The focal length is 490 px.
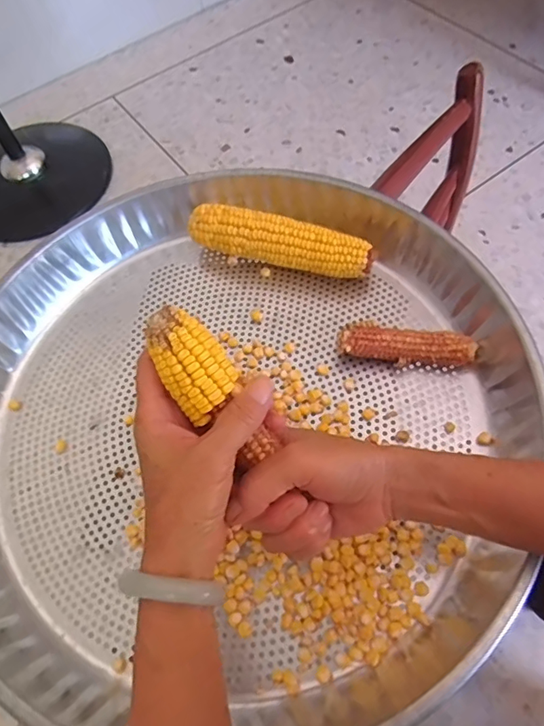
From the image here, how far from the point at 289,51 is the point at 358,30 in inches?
8.68

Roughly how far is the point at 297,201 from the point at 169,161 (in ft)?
2.622

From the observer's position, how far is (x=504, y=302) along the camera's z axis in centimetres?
42.6

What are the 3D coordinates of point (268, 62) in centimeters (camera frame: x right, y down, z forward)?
(-1.1, -85.3, 138.7)

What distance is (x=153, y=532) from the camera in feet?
0.867

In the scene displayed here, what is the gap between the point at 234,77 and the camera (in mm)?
1366

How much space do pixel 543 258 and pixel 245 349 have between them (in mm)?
791

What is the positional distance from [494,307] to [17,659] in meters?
0.463

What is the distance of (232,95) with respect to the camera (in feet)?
4.342

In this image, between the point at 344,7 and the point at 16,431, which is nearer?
the point at 16,431

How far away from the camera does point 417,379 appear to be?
456 mm

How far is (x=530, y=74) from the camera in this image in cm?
129.1

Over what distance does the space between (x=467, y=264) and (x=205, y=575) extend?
0.348m

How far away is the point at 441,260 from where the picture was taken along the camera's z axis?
471mm

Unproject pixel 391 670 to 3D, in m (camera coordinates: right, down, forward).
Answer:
(0.084, 0.216, 0.343)

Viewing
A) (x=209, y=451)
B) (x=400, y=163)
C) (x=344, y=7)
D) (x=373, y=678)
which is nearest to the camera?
(x=209, y=451)

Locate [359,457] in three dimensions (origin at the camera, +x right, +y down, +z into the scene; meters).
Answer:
(0.053, 0.058, 0.300)

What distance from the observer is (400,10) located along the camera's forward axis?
1.475 metres

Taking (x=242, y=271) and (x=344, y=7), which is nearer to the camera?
(x=242, y=271)

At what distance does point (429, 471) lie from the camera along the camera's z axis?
302 millimetres

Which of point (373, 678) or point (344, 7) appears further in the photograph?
point (344, 7)

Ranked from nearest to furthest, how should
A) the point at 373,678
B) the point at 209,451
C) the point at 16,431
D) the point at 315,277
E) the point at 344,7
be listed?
the point at 209,451 → the point at 373,678 → the point at 16,431 → the point at 315,277 → the point at 344,7

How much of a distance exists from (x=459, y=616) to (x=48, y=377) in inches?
16.32
